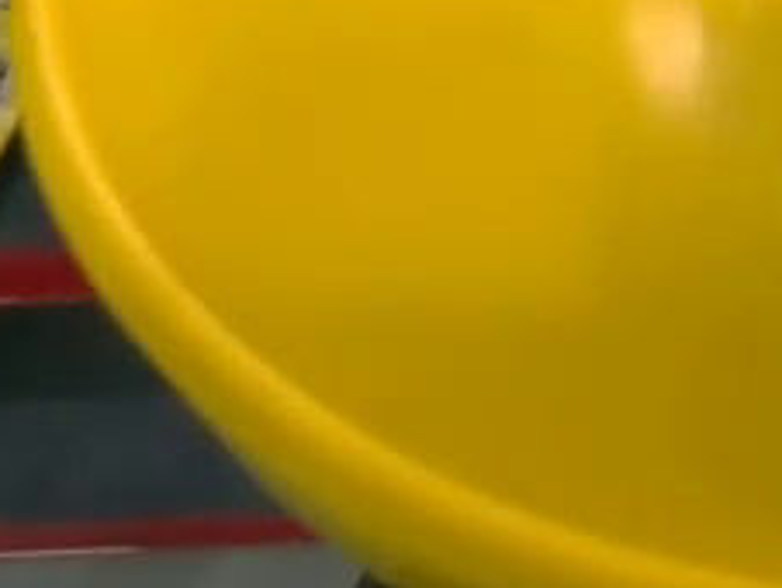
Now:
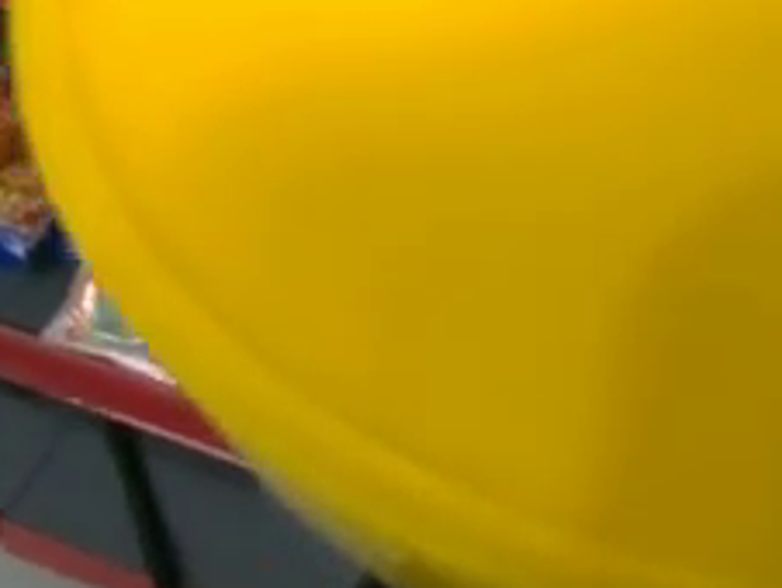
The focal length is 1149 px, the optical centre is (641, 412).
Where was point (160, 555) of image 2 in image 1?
out of view
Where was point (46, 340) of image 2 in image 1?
out of view
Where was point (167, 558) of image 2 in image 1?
out of view
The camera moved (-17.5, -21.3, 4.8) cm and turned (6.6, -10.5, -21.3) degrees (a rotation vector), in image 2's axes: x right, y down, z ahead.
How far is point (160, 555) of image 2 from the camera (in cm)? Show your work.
Same point in image 1: out of view, so can't triangulate
Depth ≈ 115.0 cm
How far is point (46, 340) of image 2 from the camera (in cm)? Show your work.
Same point in image 1: out of view, so can't triangulate
Depth ≈ 80.9 cm
